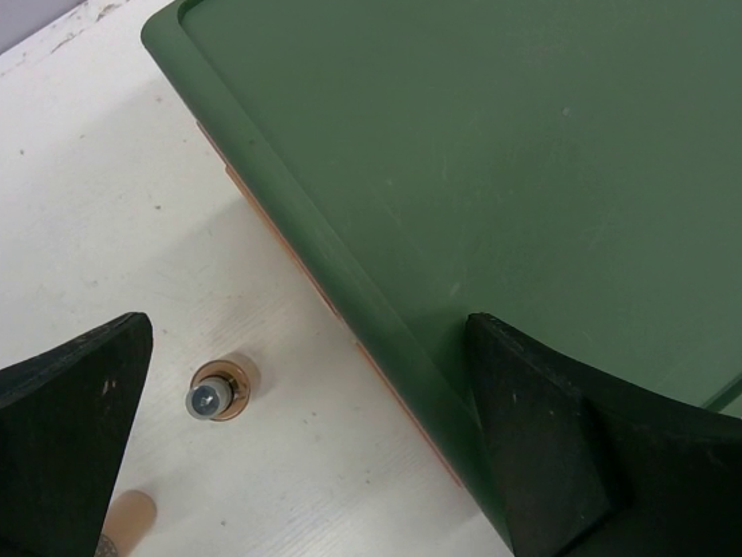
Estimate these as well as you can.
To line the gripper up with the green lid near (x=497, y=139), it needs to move 6 cm to the right.
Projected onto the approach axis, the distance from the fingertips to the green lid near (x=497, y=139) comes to 5 cm.
